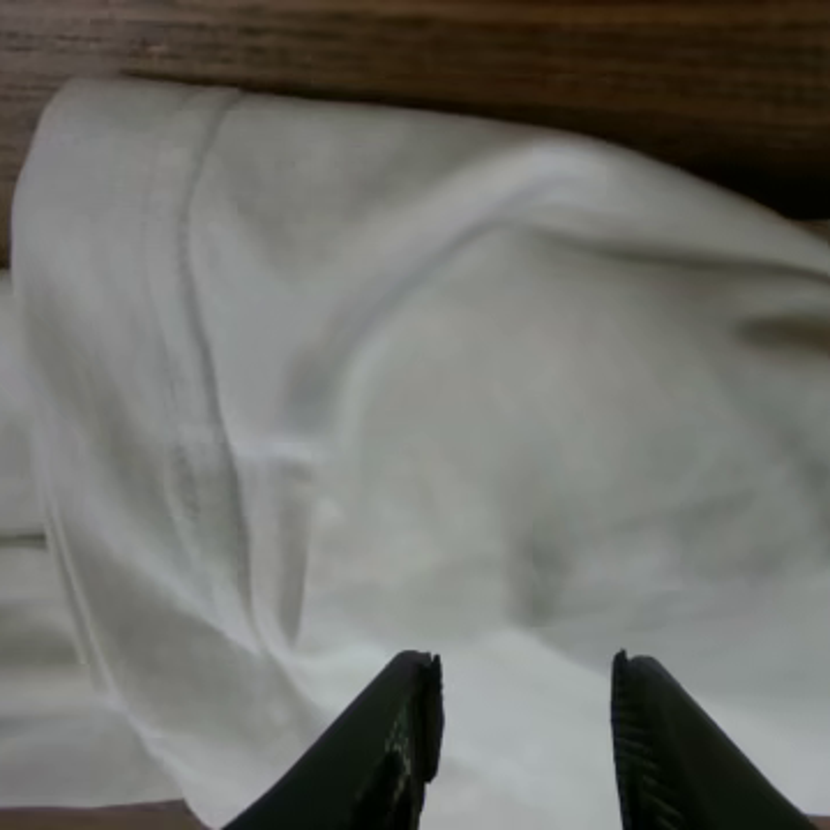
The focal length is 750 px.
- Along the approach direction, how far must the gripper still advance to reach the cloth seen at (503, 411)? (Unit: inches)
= 1.8
